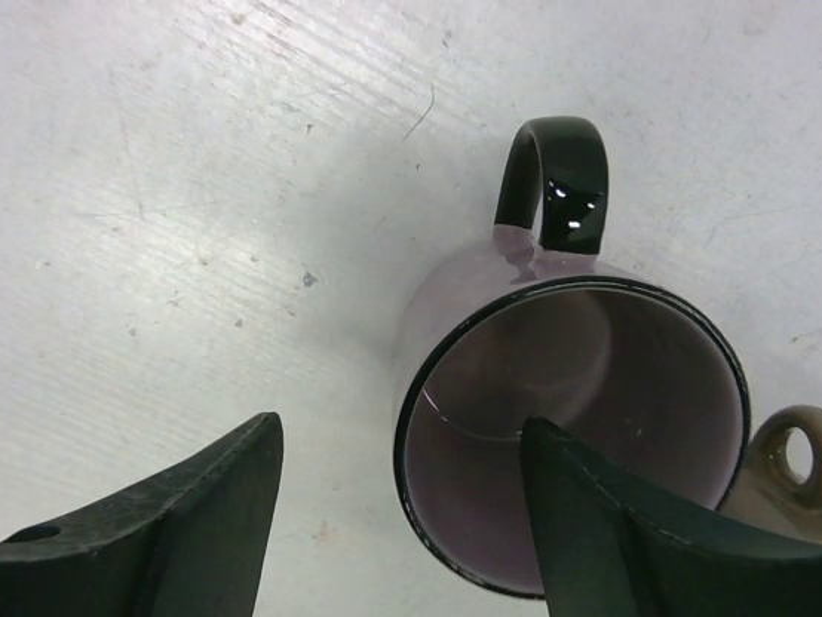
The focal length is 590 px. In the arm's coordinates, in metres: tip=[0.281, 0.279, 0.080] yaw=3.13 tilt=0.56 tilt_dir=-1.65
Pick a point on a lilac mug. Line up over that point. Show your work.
Lilac mug: pixel (523, 327)
Where the gripper would land: (400, 427)
Offset right in the picture ≈ 0.047 m
Offset up in the picture ≈ 0.007 m
Picture right, in the arm's axes = (cos(yaw), sin(yaw)) = (cos(3.13), sin(3.13)) = (-1.000, 0.012)
Picture up, in the arm's axes = (-sin(yaw), cos(yaw)) = (-0.012, -1.000)
Move = offset right × picture right + offset up × picture up = 0.047 × (-1.000, 0.012) + 0.007 × (-0.012, -1.000) = (-0.047, -0.006) m
Goal = tip + move = (0.281, 0.279) + (-0.047, -0.006) = (0.234, 0.273) m
Distance to move = √((-0.047)² + (-0.006)²) = 0.047 m
Lined up before the move (within 0.02 m)? 0.047 ≥ 0.02, so no
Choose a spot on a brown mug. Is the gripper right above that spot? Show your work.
Brown mug: pixel (782, 503)
Where the gripper would land: (400, 427)
Offset right in the picture ≈ 0.114 m
Offset up in the picture ≈ -0.032 m
Picture right, in the arm's axes = (cos(yaw), sin(yaw)) = (cos(3.13), sin(3.13)) = (-1.000, 0.012)
Picture up, in the arm's axes = (-sin(yaw), cos(yaw)) = (-0.012, -1.000)
Move = offset right × picture right + offset up × picture up = 0.114 × (-1.000, 0.012) + (-0.032) × (-0.012, -1.000) = (-0.114, 0.033) m
Goal = tip + move = (0.281, 0.279) + (-0.114, 0.033) = (0.167, 0.312) m
Distance to move = √((-0.114)² + 0.033²) = 0.119 m
Lined up (within 0.02 m)? 0.119 ≥ 0.02, so no
